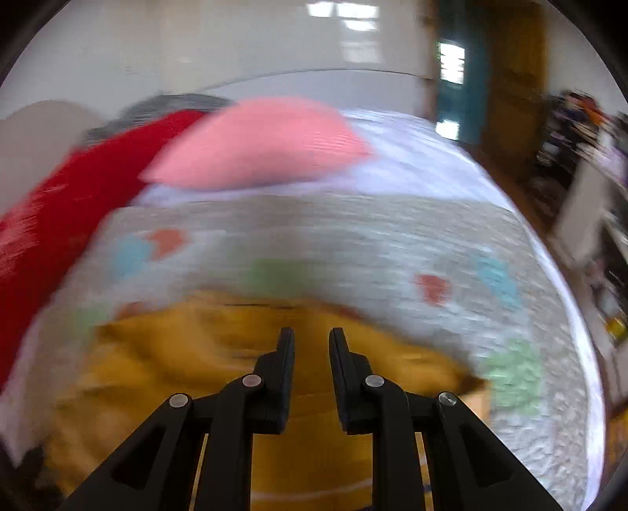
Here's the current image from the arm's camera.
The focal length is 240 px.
Question: Does the camera see point (x=240, y=258) at a greater distance than point (x=303, y=170)?
Answer: nope

Question: Quick one: depth of point (x=306, y=238)? Reply in plain English.
Answer: That's 32.5 centimetres.

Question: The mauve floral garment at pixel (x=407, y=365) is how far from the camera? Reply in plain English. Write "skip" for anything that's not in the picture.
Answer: skip

